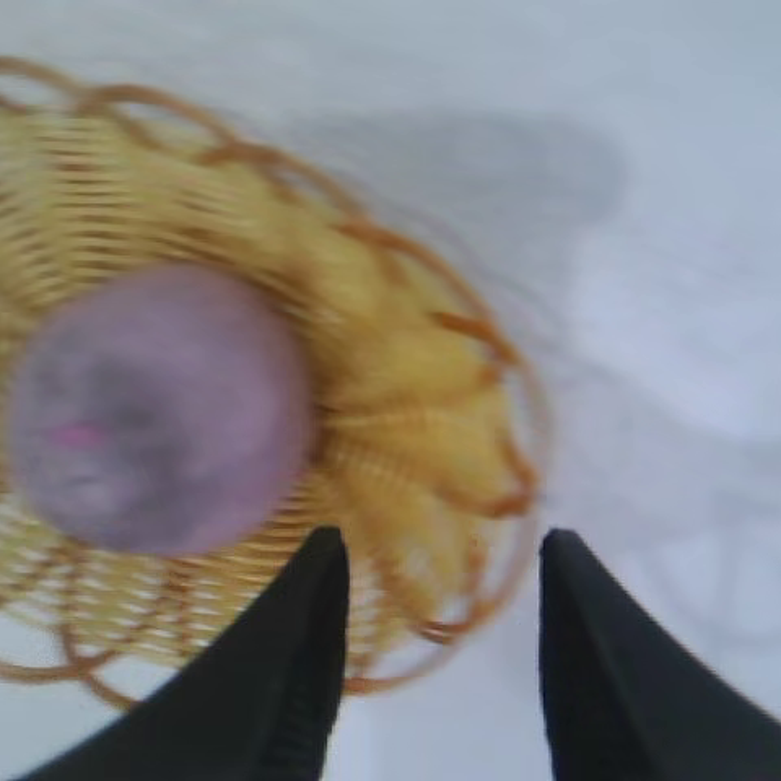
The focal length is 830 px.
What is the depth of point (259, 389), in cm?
17.2
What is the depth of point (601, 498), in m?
0.22
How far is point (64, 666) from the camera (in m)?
0.22
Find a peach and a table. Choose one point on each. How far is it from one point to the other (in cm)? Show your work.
Peach: pixel (158, 407), depth ≈ 16.2 cm
Table: pixel (770, 196), depth ≈ 20.9 cm
Offset in the image plane ≈ 14.5 cm
Depth offset = 20.9 - 16.2 = 4.7 cm
Total distance = √(offset in the image plane² + depth offset²) = √(14.5² + 4.7²) = 15.2 cm
